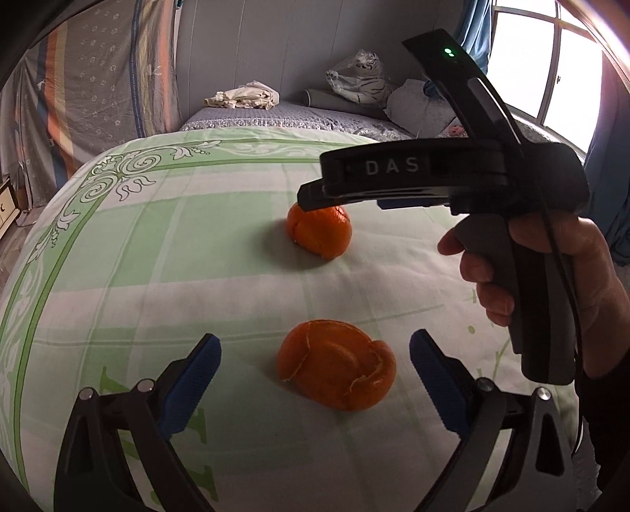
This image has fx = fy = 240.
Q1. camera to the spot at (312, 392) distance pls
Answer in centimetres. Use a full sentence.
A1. The distance from the camera to the spot at (312, 392) is 11.2 centimetres.

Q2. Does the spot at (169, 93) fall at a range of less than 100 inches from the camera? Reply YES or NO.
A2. YES

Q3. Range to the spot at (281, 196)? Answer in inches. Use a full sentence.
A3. The range from the camera to the spot at (281, 196) is 10.5 inches.

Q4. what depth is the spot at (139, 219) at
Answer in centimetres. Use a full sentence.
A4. In this image, the depth of the spot at (139, 219) is roughly 20.8 centimetres.

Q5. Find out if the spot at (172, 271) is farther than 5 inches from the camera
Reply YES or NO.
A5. YES

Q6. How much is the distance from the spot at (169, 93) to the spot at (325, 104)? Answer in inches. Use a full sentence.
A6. In the real scene, the spot at (169, 93) and the spot at (325, 104) are separated by 47.1 inches, point to point.

